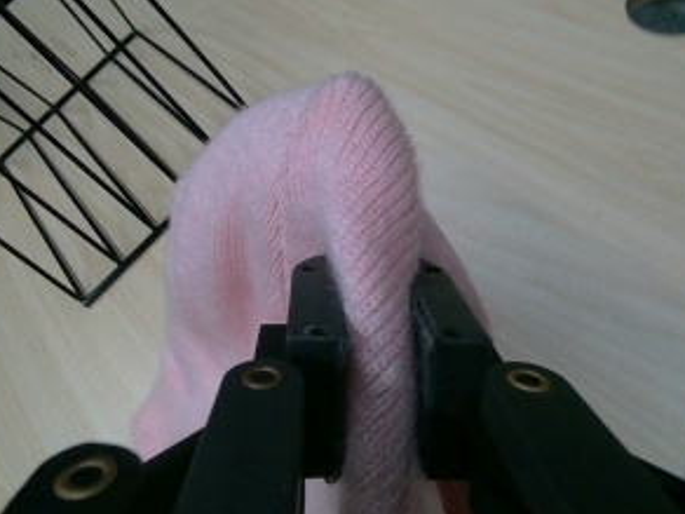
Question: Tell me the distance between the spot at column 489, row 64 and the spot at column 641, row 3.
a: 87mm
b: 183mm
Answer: a

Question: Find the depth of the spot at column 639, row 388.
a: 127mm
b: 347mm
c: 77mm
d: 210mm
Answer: d

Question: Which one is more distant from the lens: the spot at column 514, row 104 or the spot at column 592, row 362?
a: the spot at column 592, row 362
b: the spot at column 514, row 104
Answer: b

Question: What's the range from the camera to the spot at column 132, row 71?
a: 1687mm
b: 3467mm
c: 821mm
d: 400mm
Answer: d

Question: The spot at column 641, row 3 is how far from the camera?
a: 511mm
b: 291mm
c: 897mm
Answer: b

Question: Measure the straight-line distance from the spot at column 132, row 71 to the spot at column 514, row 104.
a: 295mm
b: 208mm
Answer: a

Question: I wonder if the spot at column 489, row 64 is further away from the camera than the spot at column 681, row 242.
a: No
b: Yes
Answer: b

